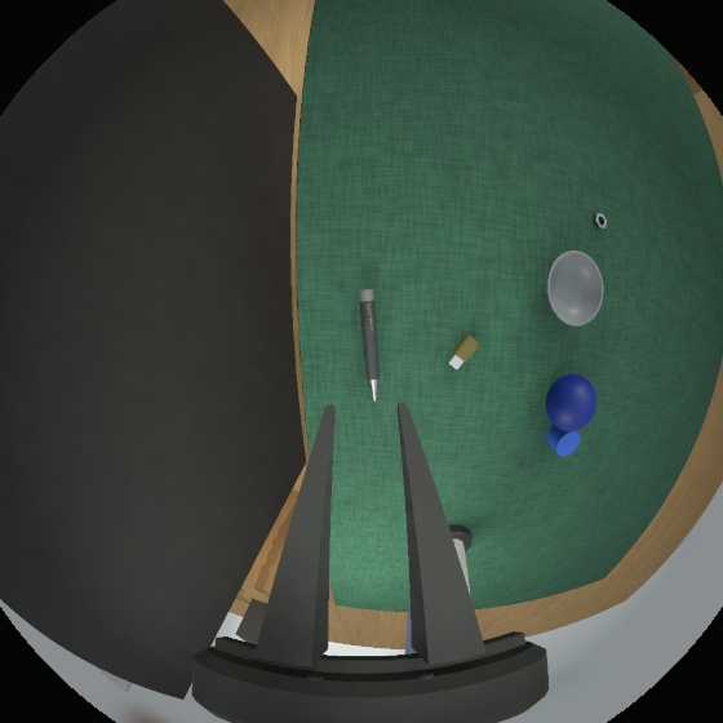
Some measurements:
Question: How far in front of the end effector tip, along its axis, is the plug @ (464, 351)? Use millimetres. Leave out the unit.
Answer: 140

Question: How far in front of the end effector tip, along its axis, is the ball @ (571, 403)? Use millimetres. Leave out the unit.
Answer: 60

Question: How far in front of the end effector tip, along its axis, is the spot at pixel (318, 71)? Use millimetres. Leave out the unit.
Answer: 337

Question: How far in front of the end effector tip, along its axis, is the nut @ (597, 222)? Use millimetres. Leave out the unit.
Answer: 191

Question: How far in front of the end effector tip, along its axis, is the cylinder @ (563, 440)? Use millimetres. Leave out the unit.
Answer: 55

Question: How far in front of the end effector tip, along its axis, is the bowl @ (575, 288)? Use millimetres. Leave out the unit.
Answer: 164

